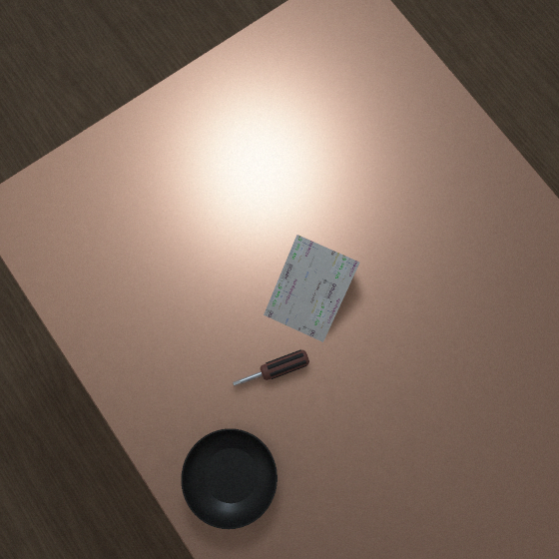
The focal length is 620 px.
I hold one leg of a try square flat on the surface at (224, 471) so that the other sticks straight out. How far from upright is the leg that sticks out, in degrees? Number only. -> 0
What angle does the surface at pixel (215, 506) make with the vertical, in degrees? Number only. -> 60
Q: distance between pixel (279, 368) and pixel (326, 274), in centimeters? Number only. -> 14.3
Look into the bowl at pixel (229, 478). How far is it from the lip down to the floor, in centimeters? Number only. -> 3.1
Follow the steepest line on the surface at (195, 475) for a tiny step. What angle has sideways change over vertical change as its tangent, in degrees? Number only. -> 55
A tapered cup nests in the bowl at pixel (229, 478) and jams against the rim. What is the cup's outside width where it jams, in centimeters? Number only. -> 12.0
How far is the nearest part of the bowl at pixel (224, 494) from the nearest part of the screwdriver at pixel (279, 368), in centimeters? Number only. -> 5.7
